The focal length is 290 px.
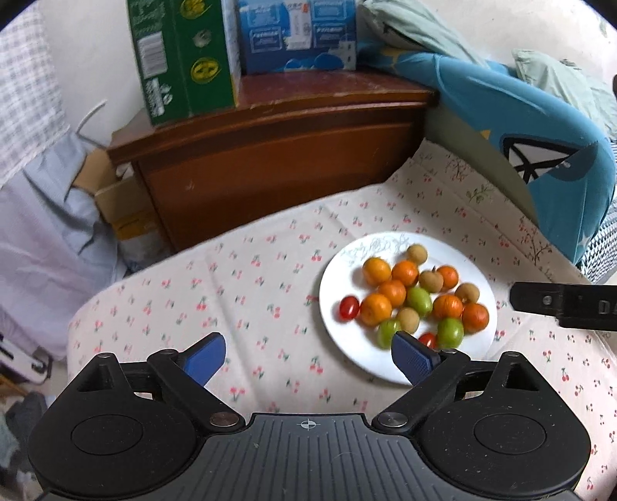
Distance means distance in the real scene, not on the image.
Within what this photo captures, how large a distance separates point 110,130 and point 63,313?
0.49 metres

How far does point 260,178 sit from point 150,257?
0.34 meters

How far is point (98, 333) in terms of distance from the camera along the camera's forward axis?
295 millimetres

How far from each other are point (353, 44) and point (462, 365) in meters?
0.60

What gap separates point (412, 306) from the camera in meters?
0.29

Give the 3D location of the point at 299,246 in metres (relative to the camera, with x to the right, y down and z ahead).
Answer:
(-0.012, -0.027, 0.381)

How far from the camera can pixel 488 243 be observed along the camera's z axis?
0.35 meters

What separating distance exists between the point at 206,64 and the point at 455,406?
0.38m

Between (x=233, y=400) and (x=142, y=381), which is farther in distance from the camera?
(x=233, y=400)

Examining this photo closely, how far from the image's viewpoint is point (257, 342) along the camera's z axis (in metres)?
0.29

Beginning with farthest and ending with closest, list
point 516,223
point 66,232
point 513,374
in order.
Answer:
point 66,232
point 516,223
point 513,374

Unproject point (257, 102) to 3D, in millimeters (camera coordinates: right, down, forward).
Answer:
(-67, -213, 326)

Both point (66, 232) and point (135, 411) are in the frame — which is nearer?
point (135, 411)

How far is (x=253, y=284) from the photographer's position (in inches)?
13.42

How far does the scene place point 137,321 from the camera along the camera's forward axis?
1.014ft

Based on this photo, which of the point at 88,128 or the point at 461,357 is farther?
the point at 88,128

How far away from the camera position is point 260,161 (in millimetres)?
393

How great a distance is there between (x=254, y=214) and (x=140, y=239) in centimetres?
29.3

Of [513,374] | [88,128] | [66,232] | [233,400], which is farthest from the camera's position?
[88,128]

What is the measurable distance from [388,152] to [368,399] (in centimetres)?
38.2

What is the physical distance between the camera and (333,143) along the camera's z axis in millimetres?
406

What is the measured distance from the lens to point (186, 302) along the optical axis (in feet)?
1.07

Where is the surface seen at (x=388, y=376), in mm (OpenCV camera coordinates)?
(72, 100, 242)
